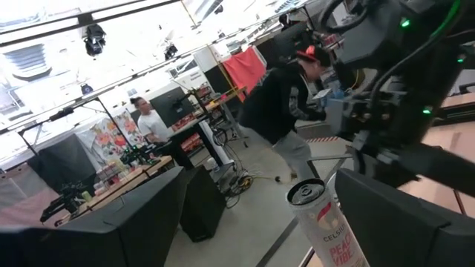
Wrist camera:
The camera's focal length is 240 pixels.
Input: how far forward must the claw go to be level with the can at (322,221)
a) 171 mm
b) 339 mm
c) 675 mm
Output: a
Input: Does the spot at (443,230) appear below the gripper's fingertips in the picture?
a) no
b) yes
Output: b
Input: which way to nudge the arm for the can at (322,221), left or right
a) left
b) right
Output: b
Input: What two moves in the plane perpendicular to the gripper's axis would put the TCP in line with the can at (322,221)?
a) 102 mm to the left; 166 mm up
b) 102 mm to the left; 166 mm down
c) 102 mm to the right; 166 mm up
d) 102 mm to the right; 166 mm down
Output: d
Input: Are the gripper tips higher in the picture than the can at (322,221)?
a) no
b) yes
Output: b
